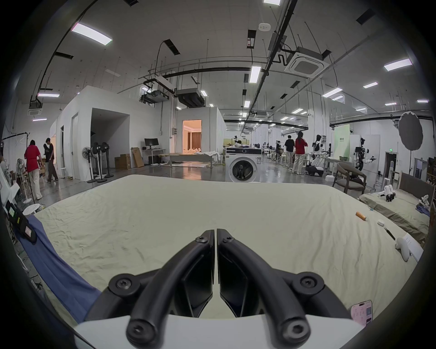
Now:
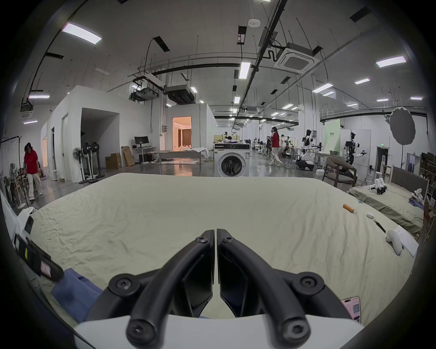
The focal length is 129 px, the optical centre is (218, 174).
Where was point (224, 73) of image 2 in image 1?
[234, 77]
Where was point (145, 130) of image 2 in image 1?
[155, 132]
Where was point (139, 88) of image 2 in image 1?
[149, 90]
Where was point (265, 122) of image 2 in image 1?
[274, 127]
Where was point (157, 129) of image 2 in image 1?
[167, 131]
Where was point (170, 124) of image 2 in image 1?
[180, 127]
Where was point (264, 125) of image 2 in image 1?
[273, 129]
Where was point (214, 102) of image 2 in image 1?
[224, 106]
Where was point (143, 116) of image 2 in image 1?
[153, 118]
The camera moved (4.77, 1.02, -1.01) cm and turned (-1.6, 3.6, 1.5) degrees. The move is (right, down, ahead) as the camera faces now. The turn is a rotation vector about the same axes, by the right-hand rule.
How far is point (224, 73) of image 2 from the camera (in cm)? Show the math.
Match in image 1: (234, 77)
Lens distortion: too large to triangulate
Depth by eye: about 630.7 cm
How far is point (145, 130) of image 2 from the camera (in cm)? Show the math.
Match in image 1: (155, 132)
Lens distortion: too large to triangulate
Depth by eye: about 598.8 cm
